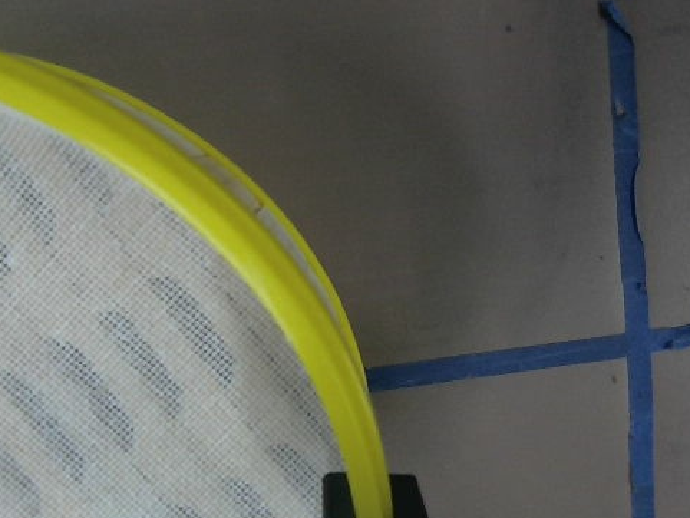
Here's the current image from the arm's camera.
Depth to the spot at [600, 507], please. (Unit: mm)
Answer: 280
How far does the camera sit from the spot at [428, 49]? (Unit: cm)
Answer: 24.9
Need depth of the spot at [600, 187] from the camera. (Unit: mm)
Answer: 262
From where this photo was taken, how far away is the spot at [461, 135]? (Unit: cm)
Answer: 25.4
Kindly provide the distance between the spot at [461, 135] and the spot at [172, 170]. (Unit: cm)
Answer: 16.0
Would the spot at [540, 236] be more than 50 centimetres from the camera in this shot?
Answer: no
